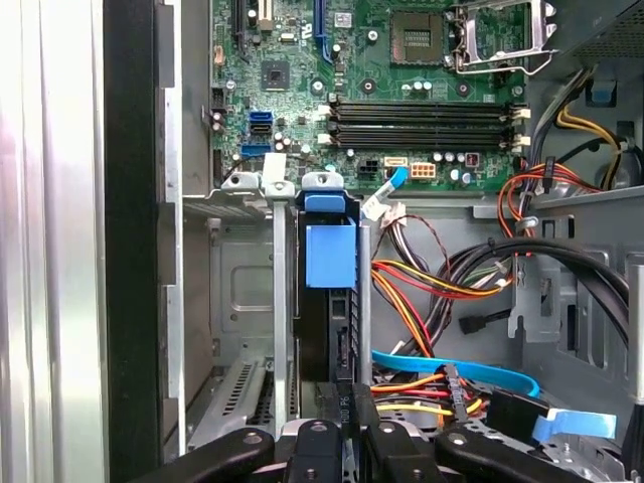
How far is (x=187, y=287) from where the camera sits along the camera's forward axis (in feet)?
0.827

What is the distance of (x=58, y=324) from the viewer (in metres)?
0.151

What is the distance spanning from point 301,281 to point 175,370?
2.43 inches

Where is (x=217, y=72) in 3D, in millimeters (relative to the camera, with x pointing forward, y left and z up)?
(304, 80, 133)

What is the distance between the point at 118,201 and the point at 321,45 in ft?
0.739

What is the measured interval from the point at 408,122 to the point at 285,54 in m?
0.108

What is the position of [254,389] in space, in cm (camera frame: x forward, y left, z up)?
(25.0, 4.3, -9.0)

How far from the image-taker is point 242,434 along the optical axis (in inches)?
4.10

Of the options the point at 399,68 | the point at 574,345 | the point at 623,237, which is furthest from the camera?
the point at 399,68

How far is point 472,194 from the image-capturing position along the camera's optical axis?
32.3cm

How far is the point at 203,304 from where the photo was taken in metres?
0.295

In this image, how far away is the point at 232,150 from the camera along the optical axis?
0.305 m

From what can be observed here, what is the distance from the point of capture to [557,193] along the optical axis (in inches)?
11.33

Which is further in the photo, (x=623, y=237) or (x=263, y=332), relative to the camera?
(x=263, y=332)

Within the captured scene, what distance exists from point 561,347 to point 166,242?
27.2cm

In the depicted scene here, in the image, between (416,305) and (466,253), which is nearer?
(466,253)

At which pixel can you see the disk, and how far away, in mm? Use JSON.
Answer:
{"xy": [329, 313], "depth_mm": 174}

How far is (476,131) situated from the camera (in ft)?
1.014

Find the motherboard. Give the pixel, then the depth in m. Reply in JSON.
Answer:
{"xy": [382, 91], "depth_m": 0.311}

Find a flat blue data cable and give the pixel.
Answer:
[485,373]
